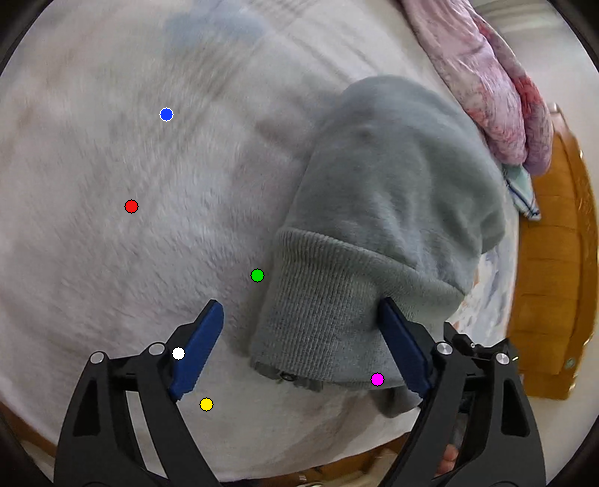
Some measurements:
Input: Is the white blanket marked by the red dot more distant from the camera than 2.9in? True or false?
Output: true
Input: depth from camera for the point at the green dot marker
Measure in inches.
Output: 5.5in
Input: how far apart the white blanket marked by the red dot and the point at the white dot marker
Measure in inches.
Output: 3.4in
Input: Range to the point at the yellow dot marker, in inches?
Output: 4.9in
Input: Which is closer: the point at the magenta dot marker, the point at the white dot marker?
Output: the point at the white dot marker
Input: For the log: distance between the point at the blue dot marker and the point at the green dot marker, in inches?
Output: 4.7in
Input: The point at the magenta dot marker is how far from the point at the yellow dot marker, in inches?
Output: 4.7in
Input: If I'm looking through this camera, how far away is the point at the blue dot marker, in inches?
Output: 4.3in
